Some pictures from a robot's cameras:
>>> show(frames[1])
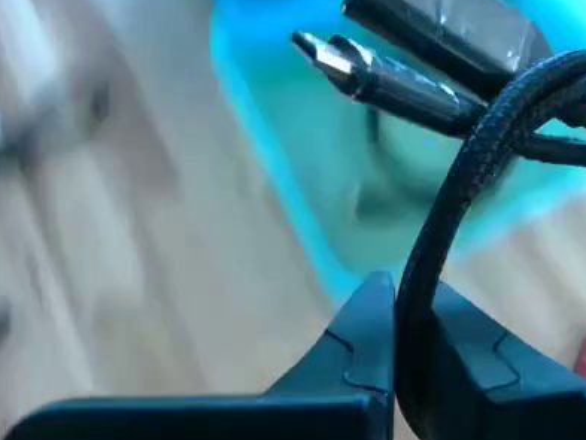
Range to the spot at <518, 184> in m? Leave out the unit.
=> 0.329
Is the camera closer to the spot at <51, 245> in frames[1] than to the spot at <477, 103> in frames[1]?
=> no
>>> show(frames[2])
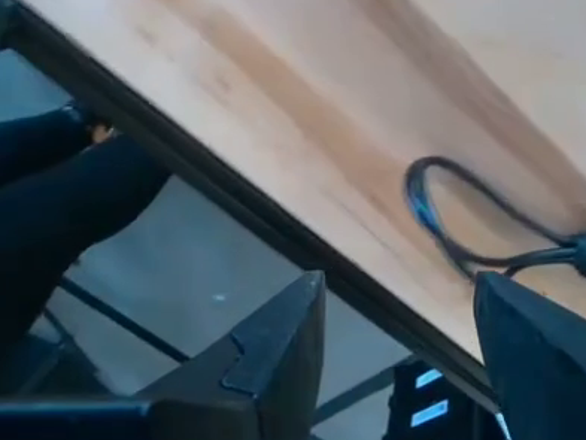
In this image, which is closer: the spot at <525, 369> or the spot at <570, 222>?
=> spot at <525, 369>
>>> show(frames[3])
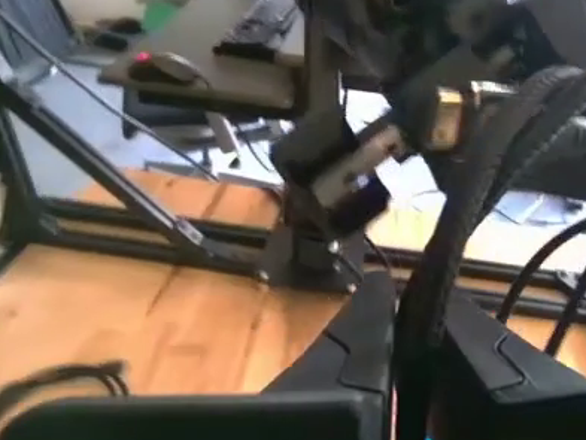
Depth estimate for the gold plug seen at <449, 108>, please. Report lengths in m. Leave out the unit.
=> 0.166
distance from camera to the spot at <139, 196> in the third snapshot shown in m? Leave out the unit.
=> 0.594
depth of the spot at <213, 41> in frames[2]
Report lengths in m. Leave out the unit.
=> 0.178
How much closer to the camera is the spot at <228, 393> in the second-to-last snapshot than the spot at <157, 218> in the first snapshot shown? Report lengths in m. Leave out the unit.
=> 0.262
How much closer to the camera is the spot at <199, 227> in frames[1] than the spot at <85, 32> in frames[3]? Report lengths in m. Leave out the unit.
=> 3.056
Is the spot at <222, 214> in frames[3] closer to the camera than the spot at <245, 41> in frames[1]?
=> no
